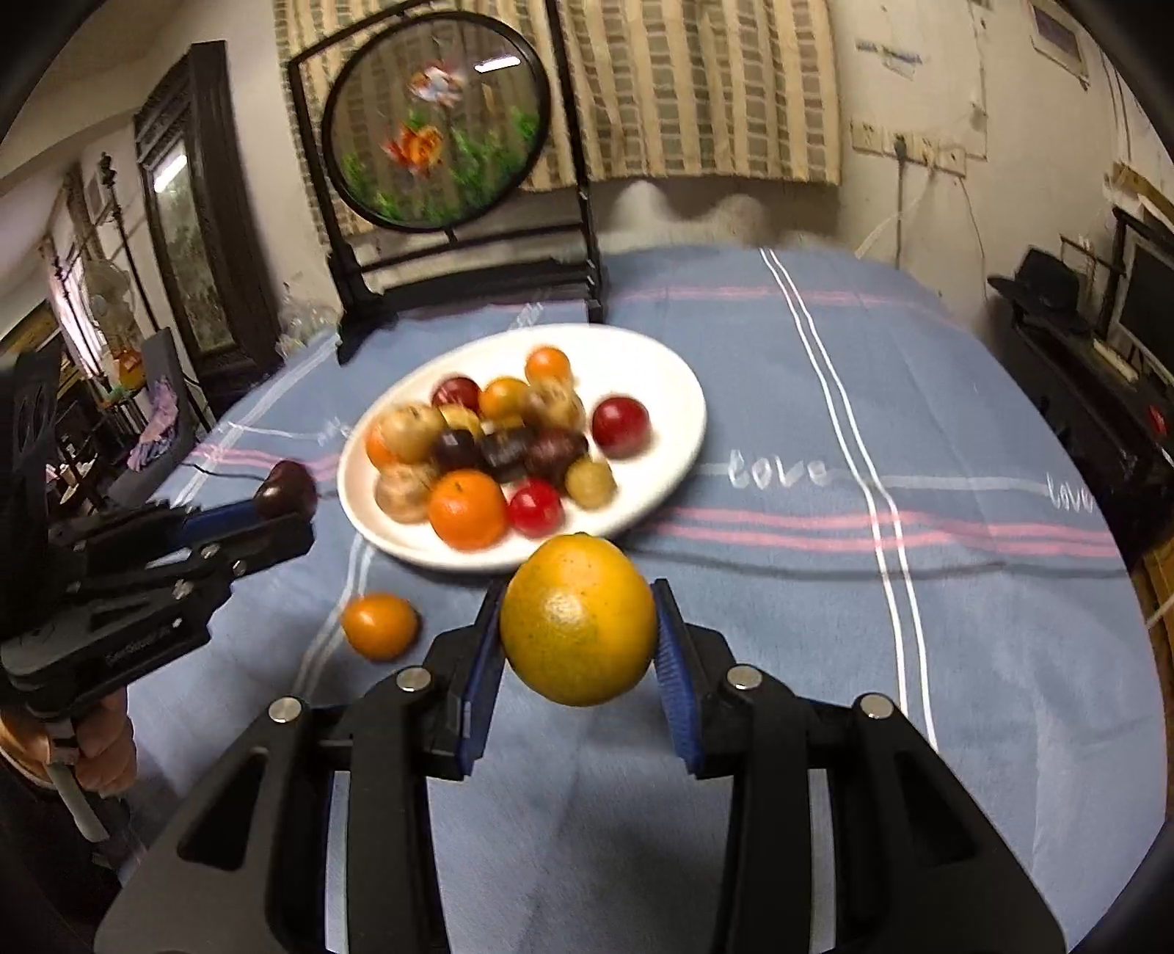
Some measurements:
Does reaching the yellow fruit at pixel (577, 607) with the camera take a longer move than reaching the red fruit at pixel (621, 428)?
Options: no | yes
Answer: no
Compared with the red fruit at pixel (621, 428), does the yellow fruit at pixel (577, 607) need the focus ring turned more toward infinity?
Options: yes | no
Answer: no
